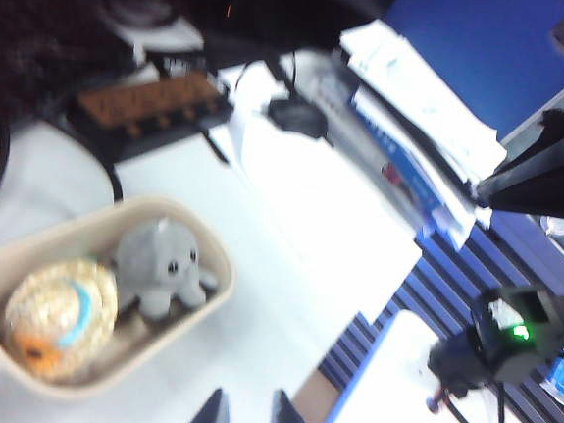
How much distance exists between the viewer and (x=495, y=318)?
436mm

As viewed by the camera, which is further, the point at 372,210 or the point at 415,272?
the point at 415,272

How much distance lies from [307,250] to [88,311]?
29.1 cm

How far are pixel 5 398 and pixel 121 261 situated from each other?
11.0 centimetres

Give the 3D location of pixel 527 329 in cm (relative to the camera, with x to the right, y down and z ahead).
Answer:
(23.5, 11.3, 42.2)

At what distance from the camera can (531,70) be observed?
78.6cm

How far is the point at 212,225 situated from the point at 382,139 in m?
0.337

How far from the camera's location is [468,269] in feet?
3.188

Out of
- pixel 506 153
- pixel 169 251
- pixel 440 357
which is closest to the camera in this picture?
pixel 169 251

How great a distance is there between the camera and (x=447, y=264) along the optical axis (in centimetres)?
99.4

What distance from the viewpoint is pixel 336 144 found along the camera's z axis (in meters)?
0.732

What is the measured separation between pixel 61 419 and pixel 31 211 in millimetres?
166

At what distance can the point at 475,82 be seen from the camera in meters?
0.842

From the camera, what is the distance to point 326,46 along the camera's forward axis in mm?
869

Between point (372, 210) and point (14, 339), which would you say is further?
point (372, 210)

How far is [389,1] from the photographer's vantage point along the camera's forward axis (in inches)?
33.06

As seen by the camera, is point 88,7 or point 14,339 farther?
point 88,7

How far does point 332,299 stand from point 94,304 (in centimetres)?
28.2

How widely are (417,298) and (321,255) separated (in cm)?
62.1

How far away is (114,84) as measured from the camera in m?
0.475

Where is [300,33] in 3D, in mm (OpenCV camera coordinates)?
(34, -317, 803)

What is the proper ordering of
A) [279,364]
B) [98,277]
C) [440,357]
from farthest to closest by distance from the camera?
[440,357], [279,364], [98,277]

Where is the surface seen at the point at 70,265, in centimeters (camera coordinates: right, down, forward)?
(-14.0, 3.6, 30.0)
